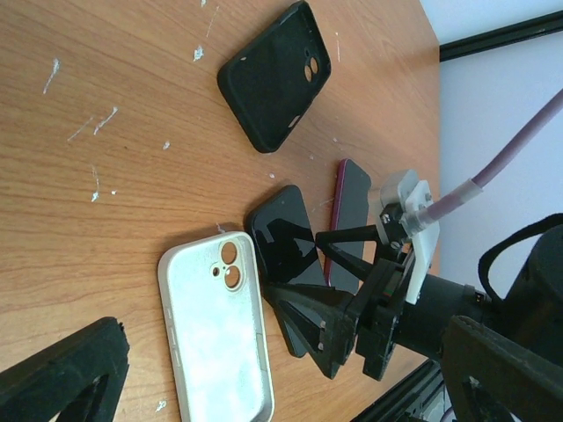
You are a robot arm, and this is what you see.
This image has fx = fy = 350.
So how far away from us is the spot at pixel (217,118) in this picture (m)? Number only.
0.244

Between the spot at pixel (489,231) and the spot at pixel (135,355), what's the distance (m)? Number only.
0.766

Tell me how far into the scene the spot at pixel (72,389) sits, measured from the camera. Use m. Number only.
0.072

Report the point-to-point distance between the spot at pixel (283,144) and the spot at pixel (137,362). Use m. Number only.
0.202

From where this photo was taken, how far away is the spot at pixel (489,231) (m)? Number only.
0.737

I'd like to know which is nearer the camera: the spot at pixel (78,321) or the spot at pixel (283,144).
spot at pixel (78,321)

